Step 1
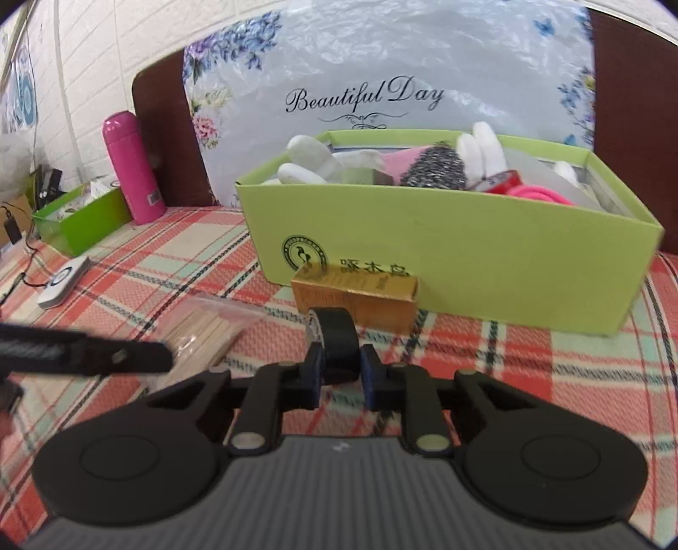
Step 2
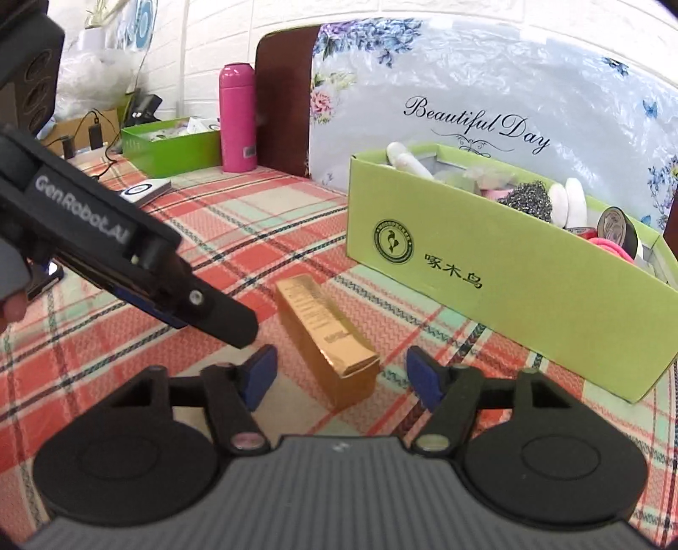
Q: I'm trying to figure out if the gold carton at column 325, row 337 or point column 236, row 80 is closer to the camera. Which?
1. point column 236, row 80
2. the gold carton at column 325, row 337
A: 2
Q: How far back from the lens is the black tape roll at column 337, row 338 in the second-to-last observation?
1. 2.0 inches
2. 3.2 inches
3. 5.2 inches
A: 3
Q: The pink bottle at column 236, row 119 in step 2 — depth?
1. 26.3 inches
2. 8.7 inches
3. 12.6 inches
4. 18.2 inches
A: 4
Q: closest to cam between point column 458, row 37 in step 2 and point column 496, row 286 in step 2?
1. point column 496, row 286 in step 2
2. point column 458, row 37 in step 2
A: 1
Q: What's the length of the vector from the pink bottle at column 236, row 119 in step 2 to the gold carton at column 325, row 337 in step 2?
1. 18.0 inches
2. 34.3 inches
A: 1
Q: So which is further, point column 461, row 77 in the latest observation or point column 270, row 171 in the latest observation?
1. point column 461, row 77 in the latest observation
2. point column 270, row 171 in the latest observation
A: 2
